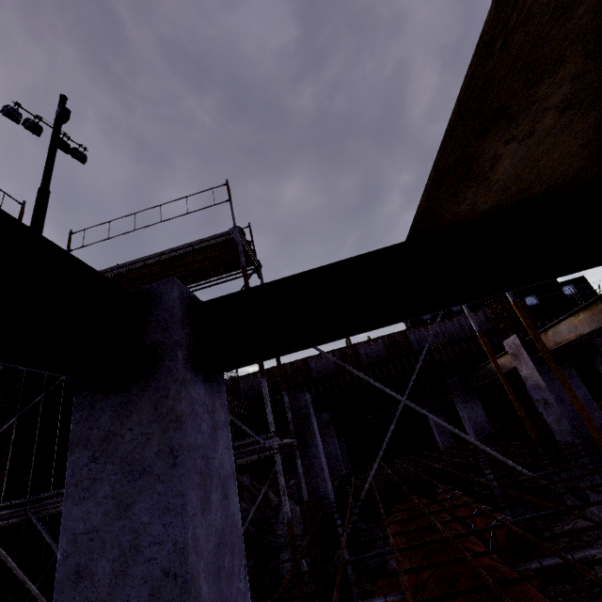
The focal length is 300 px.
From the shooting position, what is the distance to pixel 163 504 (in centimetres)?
133

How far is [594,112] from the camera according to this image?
126cm

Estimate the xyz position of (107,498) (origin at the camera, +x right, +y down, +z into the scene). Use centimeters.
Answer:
(-88, 90, 138)

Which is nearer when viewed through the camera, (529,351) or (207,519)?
(207,519)

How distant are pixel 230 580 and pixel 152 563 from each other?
0.46m

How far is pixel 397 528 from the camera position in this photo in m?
5.16

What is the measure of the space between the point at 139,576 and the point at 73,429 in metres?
0.75

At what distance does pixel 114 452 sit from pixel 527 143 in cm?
239

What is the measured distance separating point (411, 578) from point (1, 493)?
721 centimetres

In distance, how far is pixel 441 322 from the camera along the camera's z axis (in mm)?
23438

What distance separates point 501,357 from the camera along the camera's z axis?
7328 millimetres

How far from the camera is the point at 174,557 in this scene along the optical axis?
1237mm

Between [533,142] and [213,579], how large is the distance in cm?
242

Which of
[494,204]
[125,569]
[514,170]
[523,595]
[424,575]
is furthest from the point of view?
[424,575]

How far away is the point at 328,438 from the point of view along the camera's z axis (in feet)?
34.2

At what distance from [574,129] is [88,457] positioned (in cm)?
271

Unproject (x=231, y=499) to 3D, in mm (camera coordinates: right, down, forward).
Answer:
(-397, 1143, 1729)

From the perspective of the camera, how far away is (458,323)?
20969mm

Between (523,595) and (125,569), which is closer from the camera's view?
(125,569)

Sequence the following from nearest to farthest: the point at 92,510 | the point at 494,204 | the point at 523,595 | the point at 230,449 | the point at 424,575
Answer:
the point at 92,510 < the point at 494,204 < the point at 230,449 < the point at 523,595 < the point at 424,575

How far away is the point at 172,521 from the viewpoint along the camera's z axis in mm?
1292

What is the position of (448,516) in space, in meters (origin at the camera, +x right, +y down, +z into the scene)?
(2.41, 3.54, 4.94)

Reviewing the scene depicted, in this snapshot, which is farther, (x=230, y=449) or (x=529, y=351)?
(x=529, y=351)
